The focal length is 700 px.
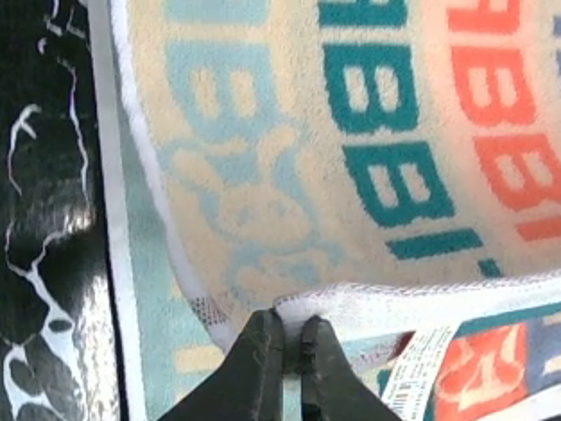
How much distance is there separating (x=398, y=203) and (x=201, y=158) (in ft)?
0.259

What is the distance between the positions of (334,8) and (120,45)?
8.2 cm

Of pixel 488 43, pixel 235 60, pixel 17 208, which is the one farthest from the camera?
pixel 488 43

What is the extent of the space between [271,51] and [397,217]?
0.077 m

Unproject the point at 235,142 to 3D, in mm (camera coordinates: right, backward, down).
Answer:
(-15, -244, -23)

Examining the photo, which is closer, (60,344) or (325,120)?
(60,344)

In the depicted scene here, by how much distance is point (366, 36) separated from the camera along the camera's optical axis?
0.889 ft

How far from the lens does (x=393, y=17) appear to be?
27.6 centimetres

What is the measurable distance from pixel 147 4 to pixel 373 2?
0.293 feet

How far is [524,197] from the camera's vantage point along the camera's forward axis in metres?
0.296

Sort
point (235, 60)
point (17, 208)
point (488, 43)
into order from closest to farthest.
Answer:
point (17, 208) < point (235, 60) < point (488, 43)

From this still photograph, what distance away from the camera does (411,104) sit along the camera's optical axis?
11.06 inches

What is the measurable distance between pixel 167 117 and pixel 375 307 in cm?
11.0

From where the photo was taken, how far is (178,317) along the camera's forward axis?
246mm

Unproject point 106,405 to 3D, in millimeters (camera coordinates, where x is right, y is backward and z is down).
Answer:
(-60, -238, 67)

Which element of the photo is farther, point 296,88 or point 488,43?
point 488,43

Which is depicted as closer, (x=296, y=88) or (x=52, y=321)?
(x=52, y=321)

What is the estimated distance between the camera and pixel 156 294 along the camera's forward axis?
243 millimetres

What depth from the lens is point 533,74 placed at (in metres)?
0.311

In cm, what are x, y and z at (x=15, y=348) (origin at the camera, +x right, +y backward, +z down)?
(-8.5, -22.5, 4.4)

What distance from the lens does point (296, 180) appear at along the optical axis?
0.252m

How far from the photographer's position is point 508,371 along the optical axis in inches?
12.36

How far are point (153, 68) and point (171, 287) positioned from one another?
0.244 feet
